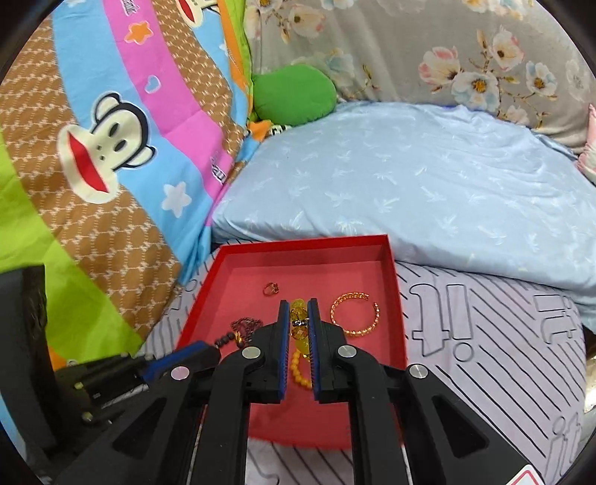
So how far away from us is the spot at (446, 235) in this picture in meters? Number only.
0.274
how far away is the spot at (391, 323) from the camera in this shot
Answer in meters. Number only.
0.235
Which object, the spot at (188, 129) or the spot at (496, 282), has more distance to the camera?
spot at (188, 129)
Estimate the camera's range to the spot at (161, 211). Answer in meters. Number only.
0.330
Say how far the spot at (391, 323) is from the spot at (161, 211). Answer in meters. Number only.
0.373
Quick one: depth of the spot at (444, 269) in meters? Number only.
0.272
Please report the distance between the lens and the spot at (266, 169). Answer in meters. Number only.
0.517
